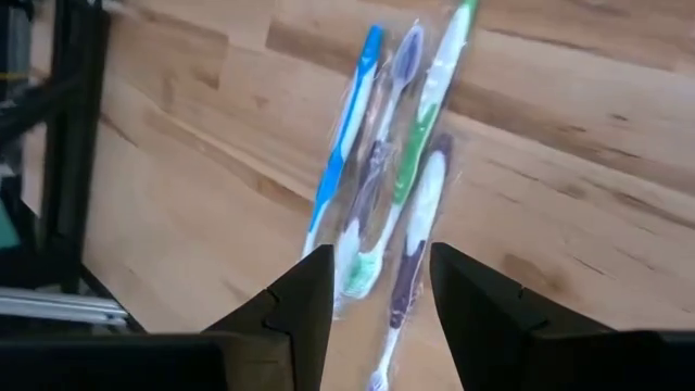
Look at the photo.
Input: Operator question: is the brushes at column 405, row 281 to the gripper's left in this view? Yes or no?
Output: No
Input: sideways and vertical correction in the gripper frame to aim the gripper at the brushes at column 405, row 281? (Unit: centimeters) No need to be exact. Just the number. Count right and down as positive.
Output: (2, 7)
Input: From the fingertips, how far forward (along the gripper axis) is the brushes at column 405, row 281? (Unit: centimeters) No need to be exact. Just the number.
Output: 9
